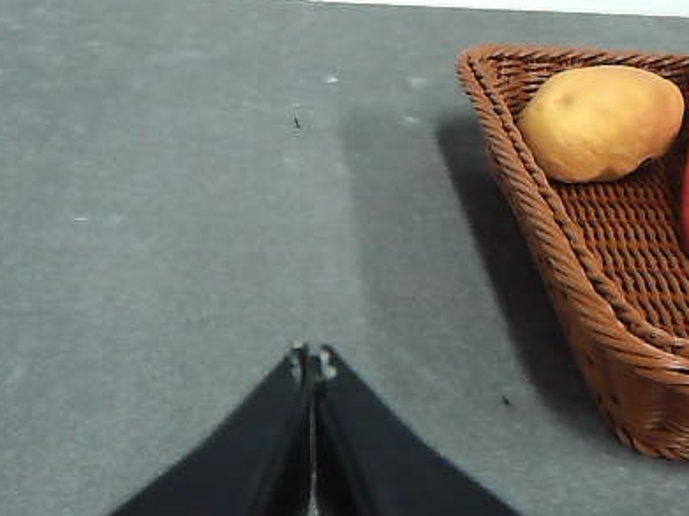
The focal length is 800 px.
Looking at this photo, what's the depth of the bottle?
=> I can't tell, because I don't see any bottle.
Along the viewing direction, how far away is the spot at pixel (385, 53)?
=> Approximately 0.629 m.
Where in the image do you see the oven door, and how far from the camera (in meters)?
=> I can't tell, because I don't see any oven door.
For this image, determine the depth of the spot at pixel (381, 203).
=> Its depth is about 0.431 m.
